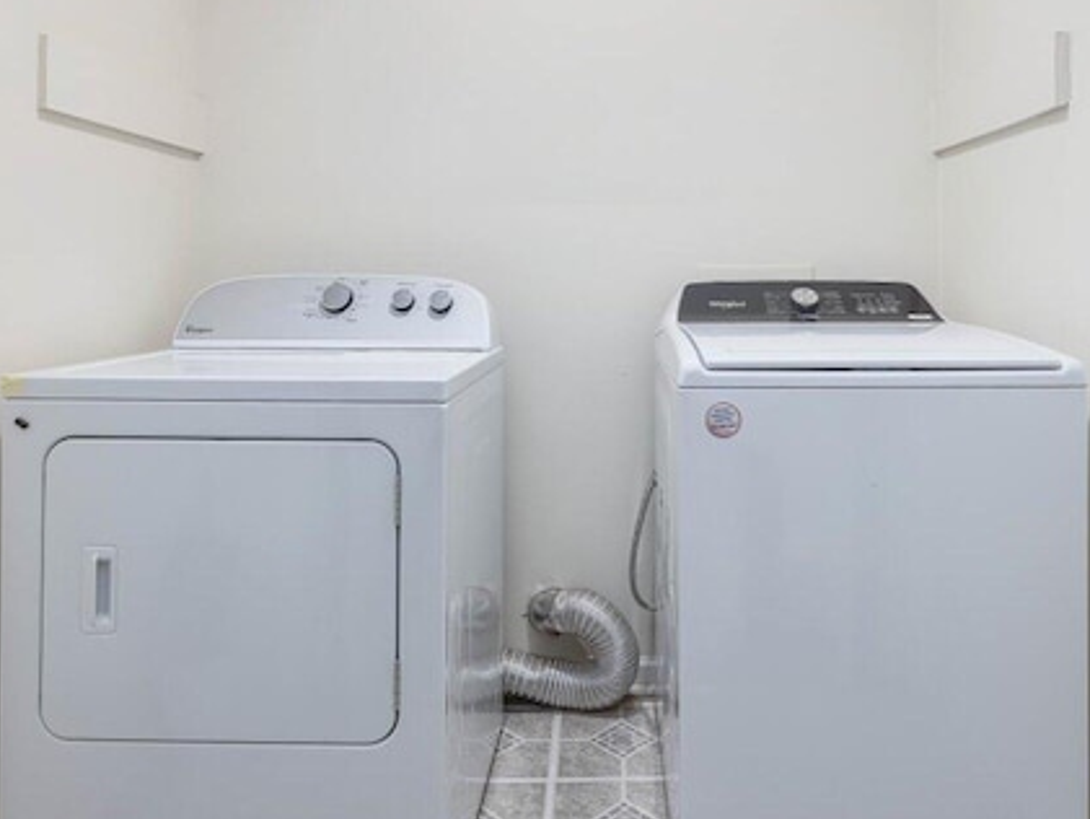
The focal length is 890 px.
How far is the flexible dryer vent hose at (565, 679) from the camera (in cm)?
199.7
